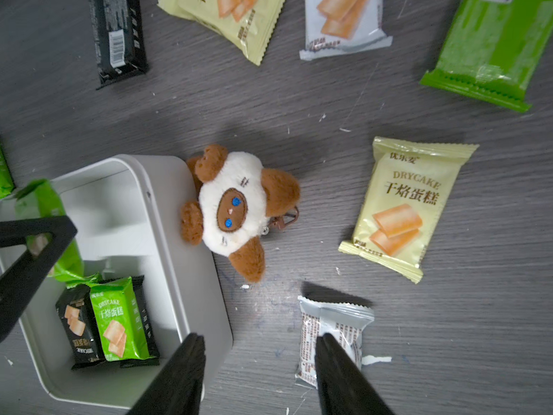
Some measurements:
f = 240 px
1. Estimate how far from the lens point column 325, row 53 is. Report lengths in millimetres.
154 millimetres
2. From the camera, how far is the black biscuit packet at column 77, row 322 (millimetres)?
227 millimetres
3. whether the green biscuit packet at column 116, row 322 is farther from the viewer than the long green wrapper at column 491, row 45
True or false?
true
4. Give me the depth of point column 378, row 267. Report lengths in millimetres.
180 millimetres
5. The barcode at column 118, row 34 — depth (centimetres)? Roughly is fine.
19 centimetres
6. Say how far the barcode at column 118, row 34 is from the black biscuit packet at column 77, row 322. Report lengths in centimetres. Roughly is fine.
25 centimetres
